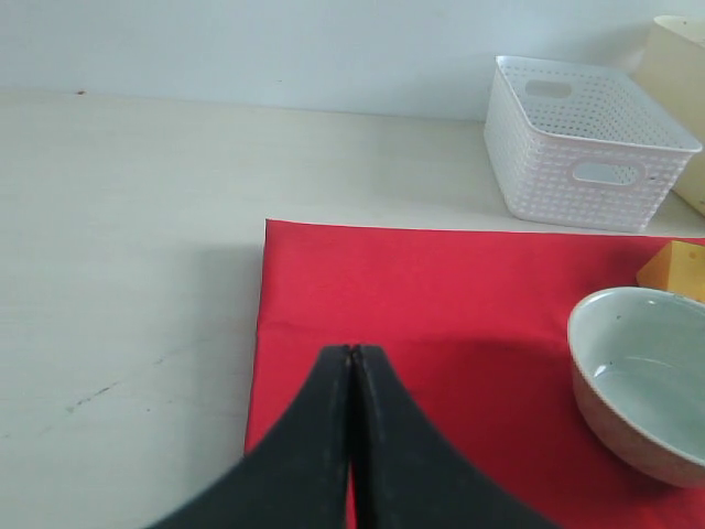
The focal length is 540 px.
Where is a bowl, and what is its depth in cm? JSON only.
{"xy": [644, 380], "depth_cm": 32.8}
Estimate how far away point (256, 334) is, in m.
0.36
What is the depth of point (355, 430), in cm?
9.9
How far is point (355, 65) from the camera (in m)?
0.64
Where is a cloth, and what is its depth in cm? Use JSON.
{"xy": [441, 287], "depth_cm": 38.5}
